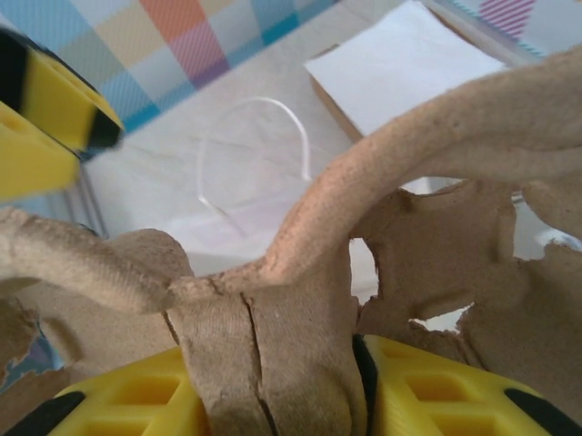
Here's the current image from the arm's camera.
**Depth estimate for the surface at (481, 204), please. Round it. Use a full sentence.**
The z-distance from the camera to the surface at (481, 204) is 0.08 metres.

**Check: the carrier seen at (273, 299) nearer than 0.03 metres to camera? True or false?**
false

**please estimate depth for the surface at (503, 52)
Round it. Use a full sentence.**
Relative to the camera, the surface at (503, 52) sits at a depth of 0.57 metres.

**What's the camera's distance to the surface at (220, 321)? Round it. Use a full sentence.**
The estimated depth of the surface at (220, 321) from the camera is 0.06 metres.

**What is the distance between the camera and the surface at (232, 54)? Round it. Use a full sentence.**
Along the camera's viewing axis, the surface at (232, 54) is 0.74 metres out.

**Find the distance between the surface at (285, 23) and the camera. Round it. Use a full sentence.**
The surface at (285, 23) sits 0.75 metres from the camera.

**Which is closer to the camera if you compare the surface at (185, 74) and the surface at (344, 345)? Use a full sentence.**
Measured from the camera, the closer of the surface at (185, 74) and the surface at (344, 345) is the surface at (344, 345).

